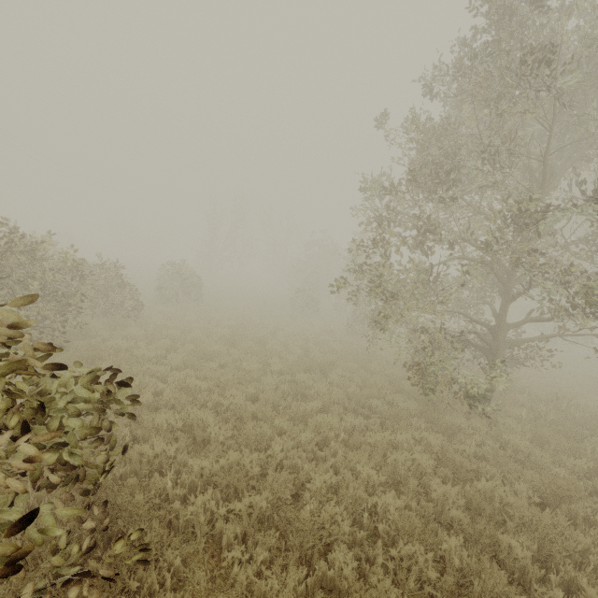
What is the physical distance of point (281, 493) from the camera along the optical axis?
5016 mm

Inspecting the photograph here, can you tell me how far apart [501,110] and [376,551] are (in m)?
8.32

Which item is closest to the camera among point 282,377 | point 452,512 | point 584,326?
point 452,512

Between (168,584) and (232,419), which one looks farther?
(232,419)

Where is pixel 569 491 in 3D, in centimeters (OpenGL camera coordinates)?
(508, -362, -562)

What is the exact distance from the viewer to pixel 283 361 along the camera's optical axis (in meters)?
11.5

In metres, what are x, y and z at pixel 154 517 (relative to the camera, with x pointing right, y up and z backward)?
(-1.96, -2.96, -4.05)

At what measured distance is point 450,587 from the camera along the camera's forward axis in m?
3.74

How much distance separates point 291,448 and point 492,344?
7.17 metres

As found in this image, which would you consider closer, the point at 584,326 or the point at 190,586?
the point at 190,586

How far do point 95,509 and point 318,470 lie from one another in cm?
348

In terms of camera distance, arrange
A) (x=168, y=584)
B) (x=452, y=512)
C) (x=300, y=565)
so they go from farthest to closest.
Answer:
1. (x=452, y=512)
2. (x=300, y=565)
3. (x=168, y=584)

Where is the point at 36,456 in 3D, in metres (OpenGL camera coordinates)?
(-1.69, -1.01, -1.92)

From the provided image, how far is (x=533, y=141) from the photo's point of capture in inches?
328

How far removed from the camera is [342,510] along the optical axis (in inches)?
182

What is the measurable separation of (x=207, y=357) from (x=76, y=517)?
7.21 meters

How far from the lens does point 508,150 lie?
6.37 meters

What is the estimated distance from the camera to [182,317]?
14.8 m

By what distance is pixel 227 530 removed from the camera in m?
4.00

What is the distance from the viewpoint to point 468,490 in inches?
226

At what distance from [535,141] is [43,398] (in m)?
12.5

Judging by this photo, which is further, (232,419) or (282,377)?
(282,377)
